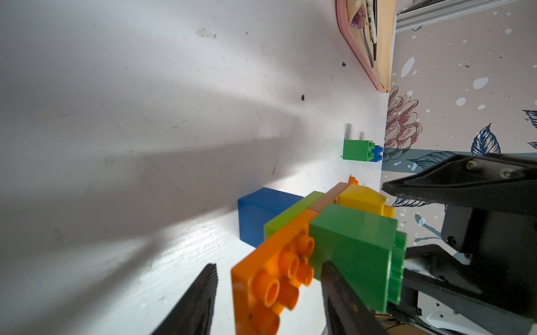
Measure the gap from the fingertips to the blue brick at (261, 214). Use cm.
About 4.0 cm straight-line.
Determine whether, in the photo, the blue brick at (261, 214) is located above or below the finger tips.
The blue brick at (261, 214) appears above the finger tips in the photo.
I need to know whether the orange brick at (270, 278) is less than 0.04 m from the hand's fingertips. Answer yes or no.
Yes
